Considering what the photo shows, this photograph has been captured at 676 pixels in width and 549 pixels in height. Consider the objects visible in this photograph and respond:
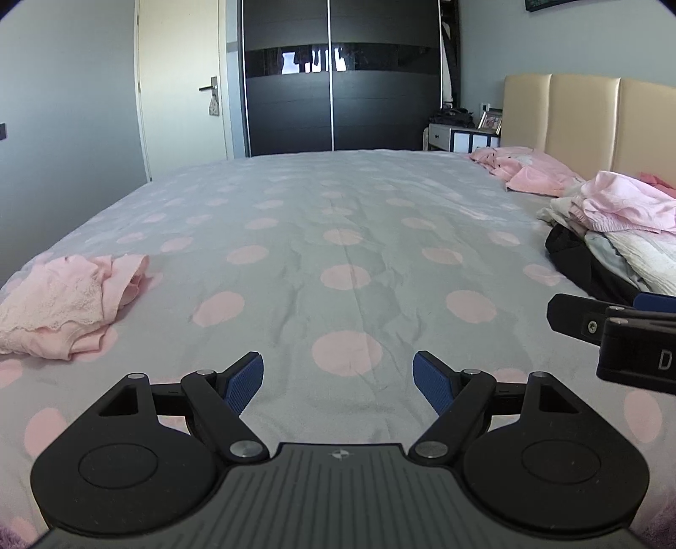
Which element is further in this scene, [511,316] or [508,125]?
[508,125]

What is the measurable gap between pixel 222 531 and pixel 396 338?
320 millimetres

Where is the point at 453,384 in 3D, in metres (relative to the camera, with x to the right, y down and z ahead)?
(0.039, 0.035, 0.101)

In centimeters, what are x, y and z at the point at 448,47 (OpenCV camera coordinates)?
(91.1, -198.0, 200.0)

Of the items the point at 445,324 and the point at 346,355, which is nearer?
the point at 346,355

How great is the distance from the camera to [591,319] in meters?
0.105

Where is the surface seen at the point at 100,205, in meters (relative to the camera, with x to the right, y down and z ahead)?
(-1.721, -0.558, 1.737)

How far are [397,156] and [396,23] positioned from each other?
1.562 m

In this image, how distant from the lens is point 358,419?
255 mm

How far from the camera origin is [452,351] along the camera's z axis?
32.4cm

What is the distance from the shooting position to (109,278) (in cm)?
39.9

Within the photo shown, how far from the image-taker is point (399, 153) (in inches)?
59.01

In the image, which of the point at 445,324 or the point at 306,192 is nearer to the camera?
the point at 445,324

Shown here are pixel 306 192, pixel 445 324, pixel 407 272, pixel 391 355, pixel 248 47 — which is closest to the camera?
pixel 391 355

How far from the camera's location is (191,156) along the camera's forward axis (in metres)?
2.336

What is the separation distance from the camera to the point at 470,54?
74.17 inches

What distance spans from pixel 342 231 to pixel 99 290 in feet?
1.462

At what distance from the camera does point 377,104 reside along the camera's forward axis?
7.384 ft

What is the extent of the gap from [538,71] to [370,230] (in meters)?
1.619

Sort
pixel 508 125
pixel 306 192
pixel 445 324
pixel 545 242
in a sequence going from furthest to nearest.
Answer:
pixel 508 125 → pixel 306 192 → pixel 545 242 → pixel 445 324

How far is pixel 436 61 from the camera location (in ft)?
6.726

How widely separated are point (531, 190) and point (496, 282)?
73.1 centimetres

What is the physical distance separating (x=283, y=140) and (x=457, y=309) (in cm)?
241.8
